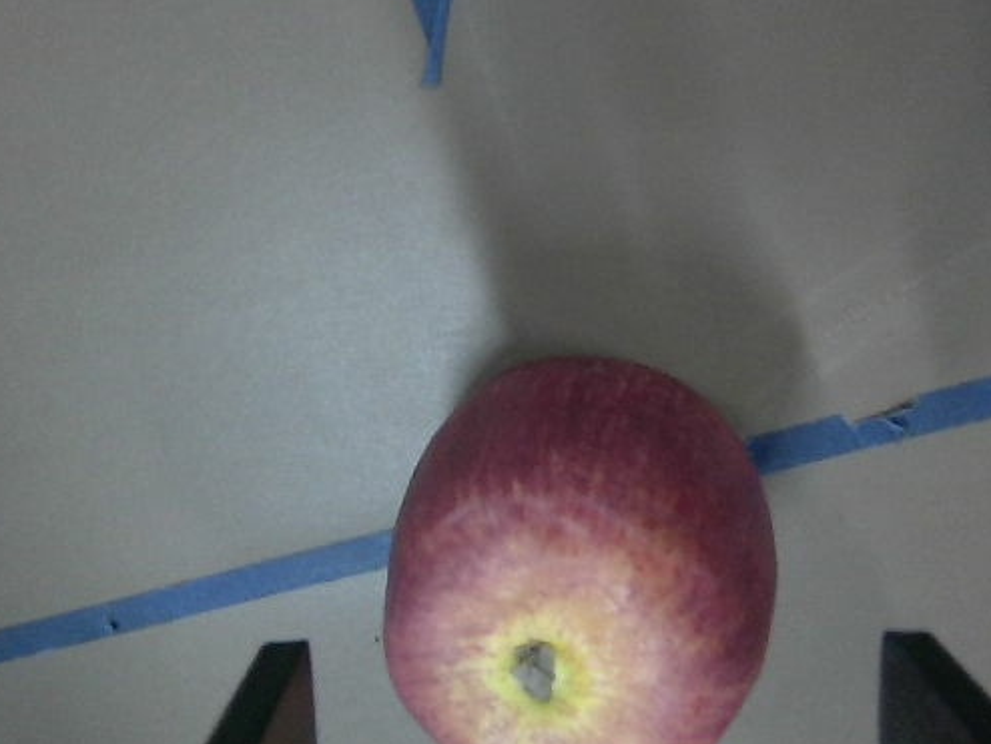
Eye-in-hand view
Q1. in the cam frame, jaws up or down toward the red apple
A1. Shift up.

Q2. Relative to my fingertips, how far to the side is the red apple?
A2. Around 2 mm left.

